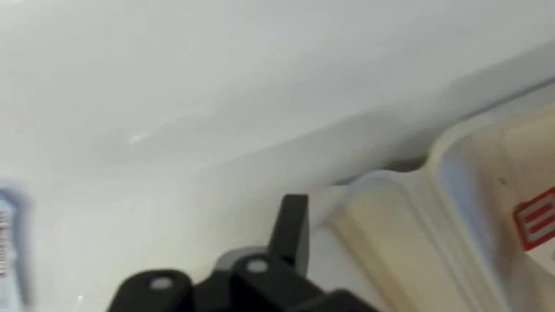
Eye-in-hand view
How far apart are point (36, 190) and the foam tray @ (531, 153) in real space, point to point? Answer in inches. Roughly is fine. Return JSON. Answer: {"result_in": 10}
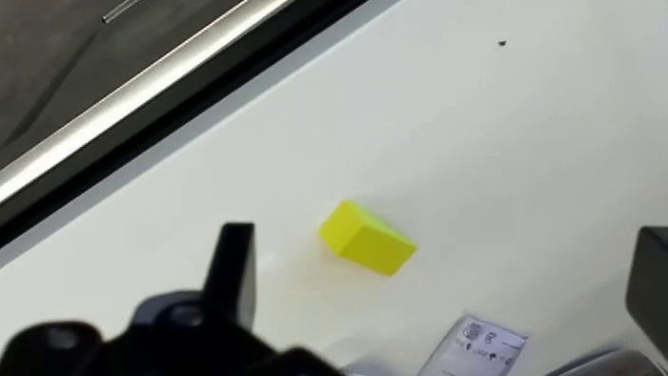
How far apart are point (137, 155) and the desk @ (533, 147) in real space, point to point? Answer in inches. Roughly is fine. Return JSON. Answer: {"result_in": 10}
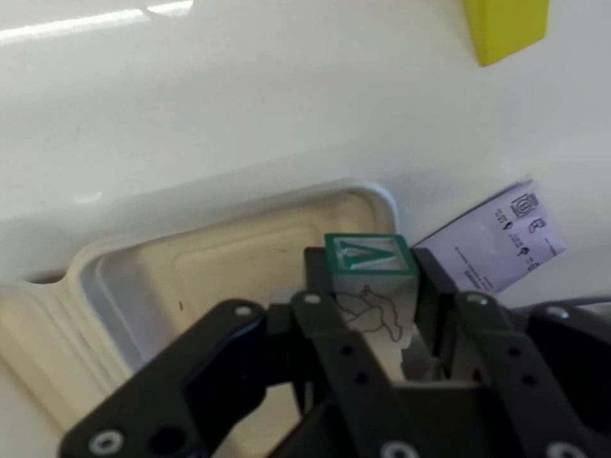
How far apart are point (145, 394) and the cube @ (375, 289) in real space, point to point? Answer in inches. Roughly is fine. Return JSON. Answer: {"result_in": 3}
